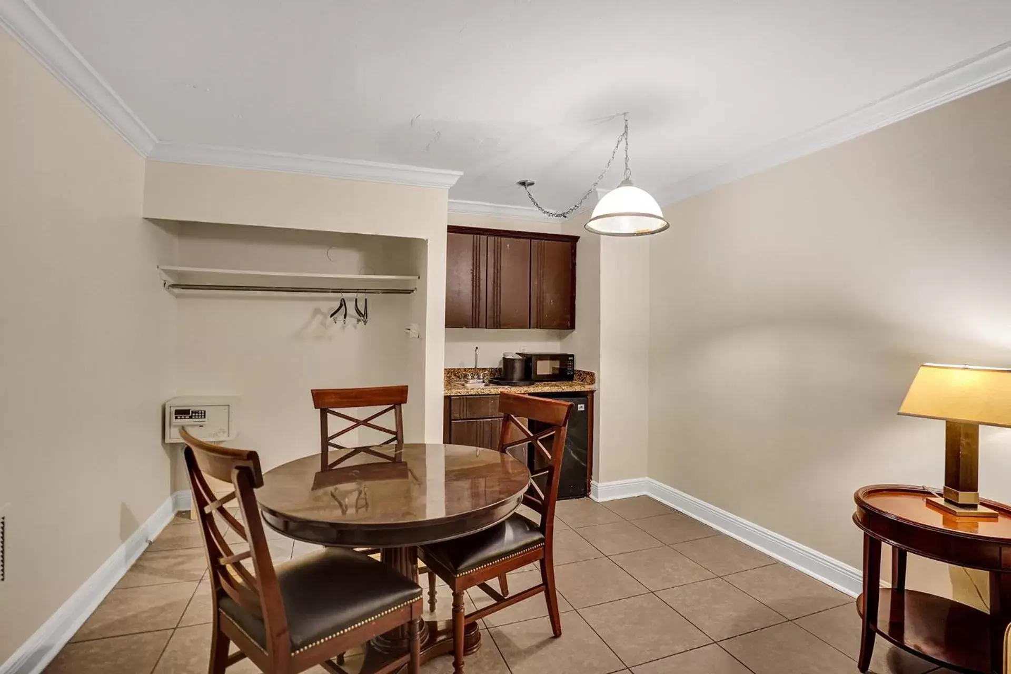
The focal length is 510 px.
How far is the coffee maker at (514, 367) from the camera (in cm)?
432.0
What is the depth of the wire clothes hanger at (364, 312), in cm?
413.7
